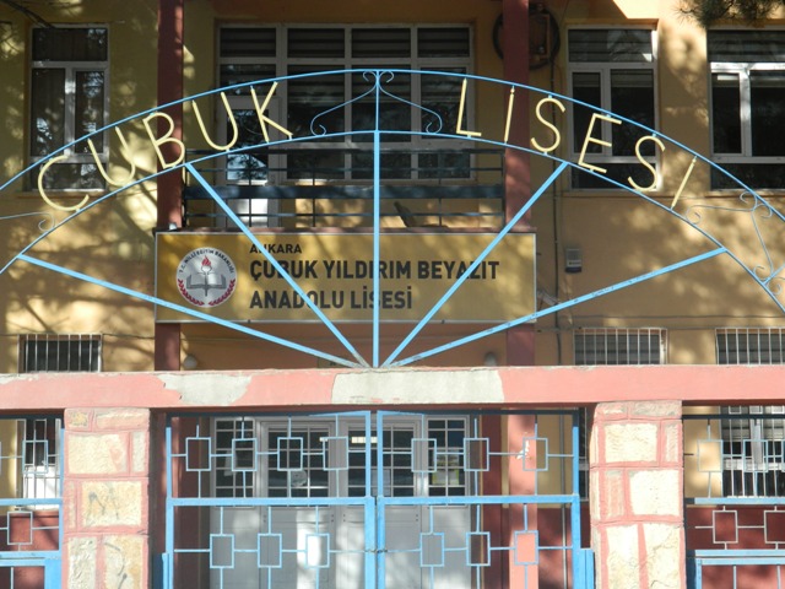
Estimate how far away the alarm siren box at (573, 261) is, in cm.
2242.5
